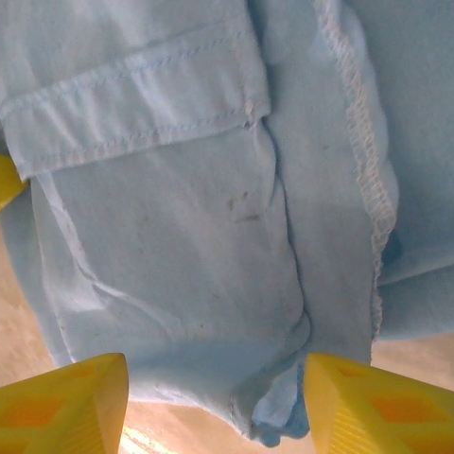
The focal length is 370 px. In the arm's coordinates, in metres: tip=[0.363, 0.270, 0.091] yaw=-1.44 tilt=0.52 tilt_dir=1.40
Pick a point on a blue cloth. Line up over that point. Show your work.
Blue cloth: at (200, 227)
Spot straight below the gripper: (282, 291)
Error right in the image ≈ -0.031 m
Error up in the image ≈ 0.021 m
Image right, in the arm's axes = (cos(yaw), sin(yaw)) = (cos(-1.44), sin(-1.44)) = (0.130, -0.991)
Image up, in the arm's axes = (-sin(yaw), cos(yaw)) = (0.991, 0.130)
Move = error right * image right + error up * image up = -0.031 * (0.130, -0.991) + 0.021 * (0.991, 0.130) = (0.017, 0.033) m
Target = tip + move = (0.363, 0.270) + (0.017, 0.033) = (0.380, 0.303) m
Distance to move = sqrt(0.017^2 + 0.033^2) = 0.037 m
Lined up before moving (within 0.02 m)? 0.037 >= 0.02, so no
